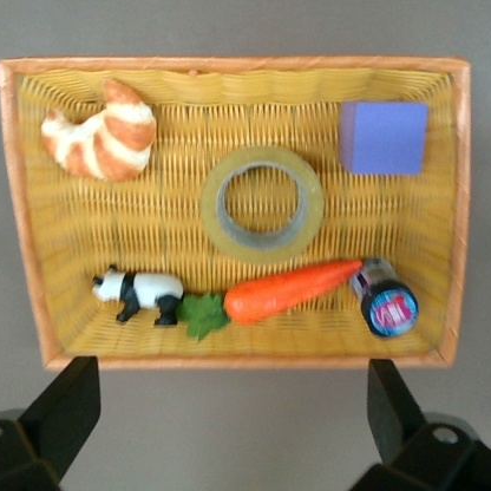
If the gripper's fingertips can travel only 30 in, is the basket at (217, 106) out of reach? no
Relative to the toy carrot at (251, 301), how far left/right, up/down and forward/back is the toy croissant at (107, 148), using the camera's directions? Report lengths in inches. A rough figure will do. left by 5 in, up by 6 in and back by 2 in
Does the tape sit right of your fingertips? no
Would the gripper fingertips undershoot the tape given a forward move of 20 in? no
